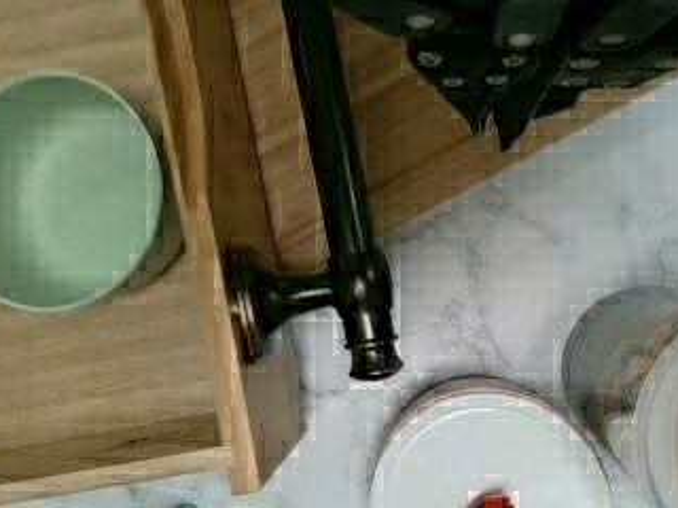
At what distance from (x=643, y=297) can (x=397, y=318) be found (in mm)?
127

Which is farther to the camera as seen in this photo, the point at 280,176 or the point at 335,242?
the point at 280,176

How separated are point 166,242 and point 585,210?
0.722ft

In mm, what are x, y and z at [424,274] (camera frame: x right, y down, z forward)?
(48, 11, 362)

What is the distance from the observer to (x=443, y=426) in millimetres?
302

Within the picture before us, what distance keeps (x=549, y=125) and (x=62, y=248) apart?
26.7 cm

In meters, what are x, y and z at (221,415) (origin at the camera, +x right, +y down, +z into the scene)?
(-0.046, 0.064, 0.260)

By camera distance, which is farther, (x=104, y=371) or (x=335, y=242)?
(x=104, y=371)

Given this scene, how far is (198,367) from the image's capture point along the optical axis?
0.353m

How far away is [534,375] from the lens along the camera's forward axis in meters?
0.352

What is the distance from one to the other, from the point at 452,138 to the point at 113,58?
0.189 m

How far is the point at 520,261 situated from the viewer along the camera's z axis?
0.355m

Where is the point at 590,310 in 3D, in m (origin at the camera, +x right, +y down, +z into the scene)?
(0.135, 0.030, 0.346)

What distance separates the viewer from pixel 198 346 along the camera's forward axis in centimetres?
35.3

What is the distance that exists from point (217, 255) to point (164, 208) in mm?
53

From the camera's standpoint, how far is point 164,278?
14.00 inches

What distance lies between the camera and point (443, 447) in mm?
304

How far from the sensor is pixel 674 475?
20.9 cm

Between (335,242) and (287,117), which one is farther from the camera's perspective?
(287,117)

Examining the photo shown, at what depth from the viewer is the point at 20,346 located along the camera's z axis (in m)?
0.366

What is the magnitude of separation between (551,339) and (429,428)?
9.5 centimetres
